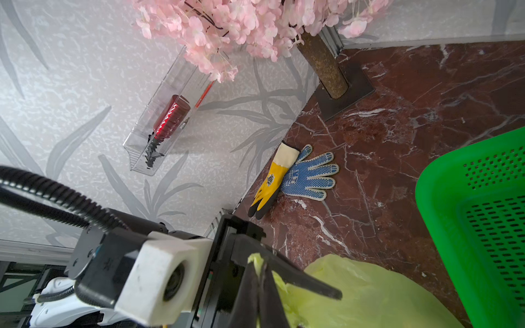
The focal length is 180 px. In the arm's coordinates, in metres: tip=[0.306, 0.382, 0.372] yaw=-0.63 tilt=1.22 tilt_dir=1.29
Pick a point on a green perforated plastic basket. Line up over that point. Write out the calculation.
Green perforated plastic basket: at (471, 185)
Going straight down, the gripper lands at: (406, 295)
Gap right in the image ≈ 0.140 m
Gap up in the image ≈ 0.128 m
Image right, in the arm's axes = (cos(yaw), sin(yaw)) = (cos(-0.63), sin(-0.63)) = (0.808, -0.589)
Image up, in the arm's axes = (-sin(yaw), cos(yaw)) = (0.589, 0.808)
Move = gap right × image right + gap up × image up = 0.140 × (0.808, -0.589) + 0.128 × (0.589, 0.808) = (0.189, 0.021) m
Goal = tip + move = (0.306, 0.382) + (0.189, 0.021) = (0.495, 0.403) m
Length of the move = √(0.189² + 0.021²) = 0.190 m
Lined up before the move (within 0.02 m)? 0.190 ≥ 0.02, so no
